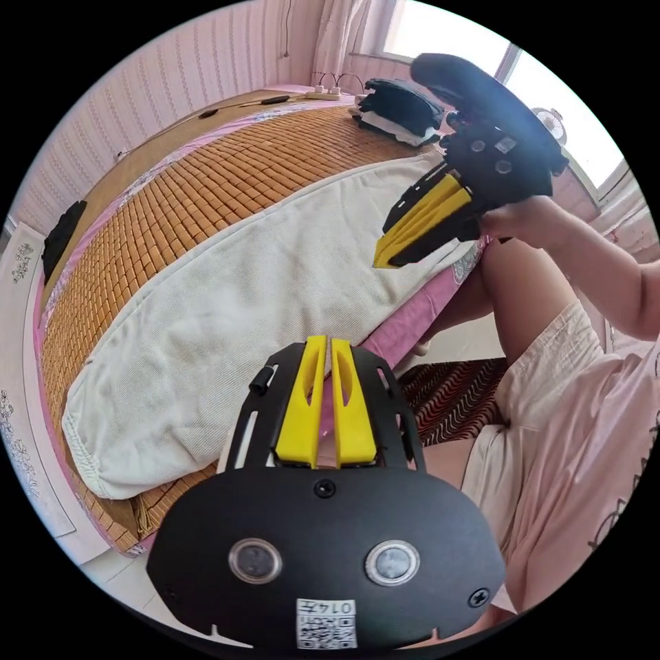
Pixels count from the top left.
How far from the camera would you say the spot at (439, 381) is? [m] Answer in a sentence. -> From the viewpoint of this photo, the spot at (439, 381) is 0.561 m away.
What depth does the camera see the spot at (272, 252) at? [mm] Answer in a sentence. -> Measured from the camera, the spot at (272, 252) is 312 mm away.
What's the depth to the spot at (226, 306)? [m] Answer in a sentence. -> In this image, the depth of the spot at (226, 306) is roughly 0.271 m.
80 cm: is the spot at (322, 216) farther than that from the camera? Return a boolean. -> false
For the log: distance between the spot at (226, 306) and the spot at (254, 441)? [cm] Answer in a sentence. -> The spot at (226, 306) and the spot at (254, 441) are 26.4 cm apart.
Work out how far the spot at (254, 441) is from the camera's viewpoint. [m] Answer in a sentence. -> In camera coordinates, the spot at (254, 441) has a depth of 0.061 m.
